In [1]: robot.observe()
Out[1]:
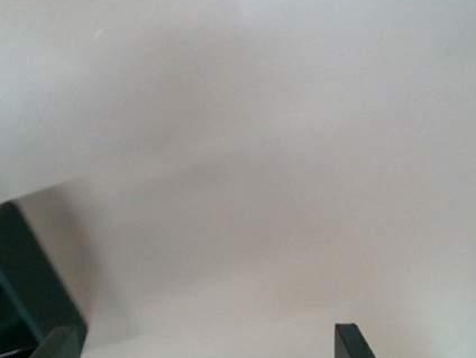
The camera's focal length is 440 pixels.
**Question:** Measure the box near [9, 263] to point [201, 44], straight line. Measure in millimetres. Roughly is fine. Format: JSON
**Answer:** {"result_mm": 325}

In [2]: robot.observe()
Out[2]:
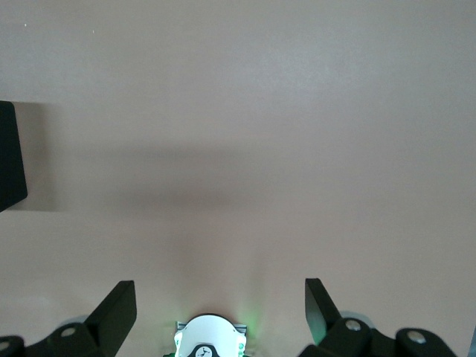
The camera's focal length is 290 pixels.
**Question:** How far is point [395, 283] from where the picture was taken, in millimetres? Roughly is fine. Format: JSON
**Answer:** {"result_mm": 701}

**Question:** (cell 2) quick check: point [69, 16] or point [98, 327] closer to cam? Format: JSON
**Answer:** {"result": "point [98, 327]"}

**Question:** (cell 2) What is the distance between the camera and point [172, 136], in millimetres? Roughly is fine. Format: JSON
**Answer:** {"result_mm": 629}

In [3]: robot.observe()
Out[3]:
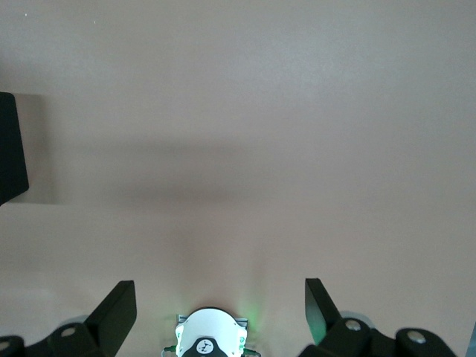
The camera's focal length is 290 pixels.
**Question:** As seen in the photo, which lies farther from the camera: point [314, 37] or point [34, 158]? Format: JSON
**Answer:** {"result": "point [34, 158]"}

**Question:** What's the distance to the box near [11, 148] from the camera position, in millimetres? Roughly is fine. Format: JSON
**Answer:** {"result_mm": 604}

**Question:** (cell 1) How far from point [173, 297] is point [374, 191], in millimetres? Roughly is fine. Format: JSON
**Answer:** {"result_mm": 306}

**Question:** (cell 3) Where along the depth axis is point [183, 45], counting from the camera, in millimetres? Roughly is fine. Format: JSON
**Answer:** {"result_mm": 577}

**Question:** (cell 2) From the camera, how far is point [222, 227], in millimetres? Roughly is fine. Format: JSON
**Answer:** {"result_mm": 680}

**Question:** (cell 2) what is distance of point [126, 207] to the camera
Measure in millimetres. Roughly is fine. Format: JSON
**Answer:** {"result_mm": 676}

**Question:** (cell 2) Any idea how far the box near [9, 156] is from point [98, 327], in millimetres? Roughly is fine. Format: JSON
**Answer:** {"result_mm": 666}

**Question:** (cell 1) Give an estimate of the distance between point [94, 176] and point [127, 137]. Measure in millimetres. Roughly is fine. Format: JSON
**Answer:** {"result_mm": 67}

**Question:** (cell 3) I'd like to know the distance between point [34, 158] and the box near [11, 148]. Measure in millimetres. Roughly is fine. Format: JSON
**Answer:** {"result_mm": 55}

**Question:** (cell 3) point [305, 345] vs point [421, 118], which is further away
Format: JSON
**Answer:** {"result": "point [305, 345]"}

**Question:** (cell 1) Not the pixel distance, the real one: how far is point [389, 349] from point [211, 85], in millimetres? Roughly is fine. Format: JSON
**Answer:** {"result_mm": 458}

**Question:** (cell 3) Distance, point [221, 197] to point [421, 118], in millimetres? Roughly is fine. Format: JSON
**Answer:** {"result_mm": 460}

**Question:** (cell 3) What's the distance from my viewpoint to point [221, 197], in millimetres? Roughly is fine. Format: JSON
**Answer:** {"result_mm": 663}

